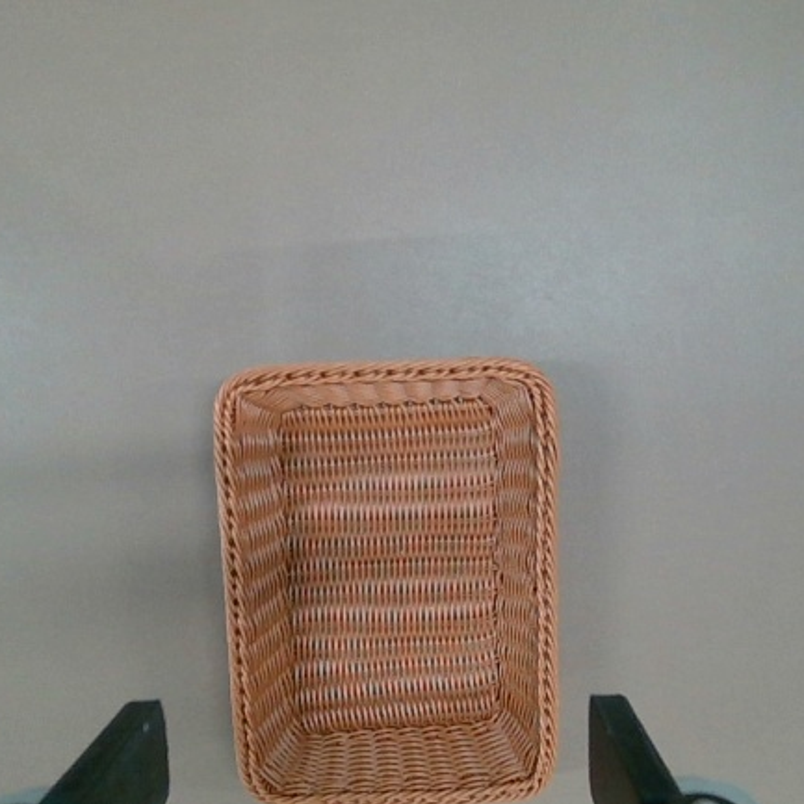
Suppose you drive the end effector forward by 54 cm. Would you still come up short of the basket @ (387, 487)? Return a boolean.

false

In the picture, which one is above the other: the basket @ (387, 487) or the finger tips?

the basket @ (387, 487)

